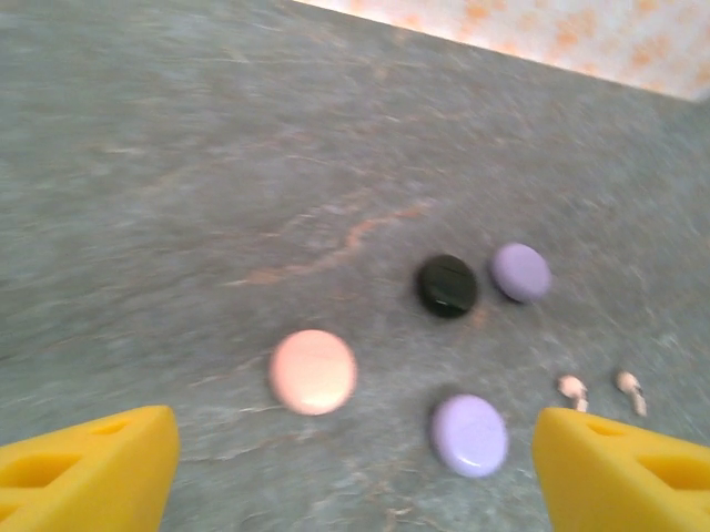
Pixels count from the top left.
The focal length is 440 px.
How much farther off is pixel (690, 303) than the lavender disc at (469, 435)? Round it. 17 cm
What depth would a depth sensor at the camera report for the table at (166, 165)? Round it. 30 cm
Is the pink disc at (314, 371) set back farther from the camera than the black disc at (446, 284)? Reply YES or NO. NO
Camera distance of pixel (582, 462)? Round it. 8 cm
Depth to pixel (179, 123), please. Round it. 32 cm
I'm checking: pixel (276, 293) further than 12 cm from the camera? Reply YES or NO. YES
